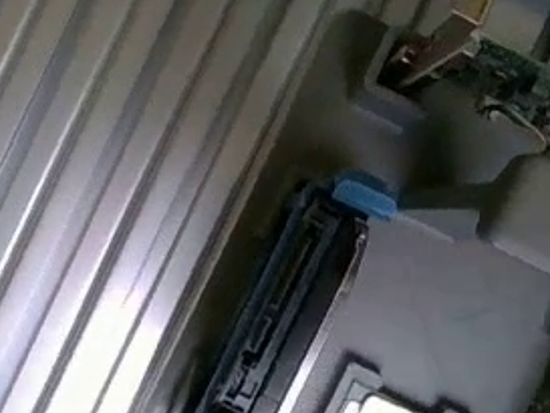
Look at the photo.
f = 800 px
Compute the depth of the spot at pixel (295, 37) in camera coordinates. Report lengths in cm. 36.4
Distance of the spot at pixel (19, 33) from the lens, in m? 0.356
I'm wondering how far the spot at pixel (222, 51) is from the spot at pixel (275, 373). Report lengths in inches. 7.7
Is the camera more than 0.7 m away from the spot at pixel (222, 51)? no
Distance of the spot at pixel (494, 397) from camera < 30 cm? no
